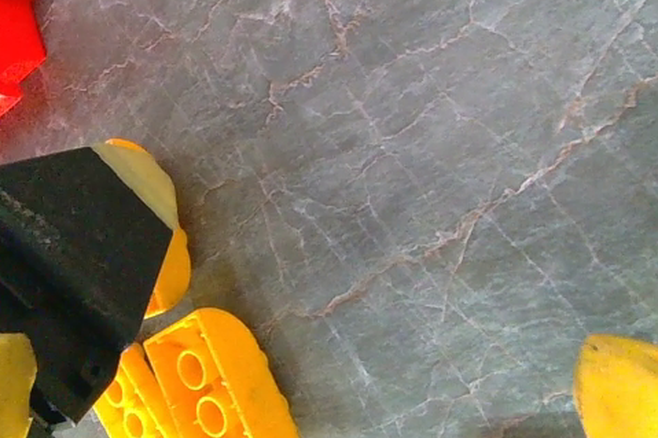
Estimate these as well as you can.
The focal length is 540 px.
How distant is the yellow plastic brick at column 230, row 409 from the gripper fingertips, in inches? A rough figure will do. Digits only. 4
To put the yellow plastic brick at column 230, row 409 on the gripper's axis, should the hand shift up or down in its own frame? down
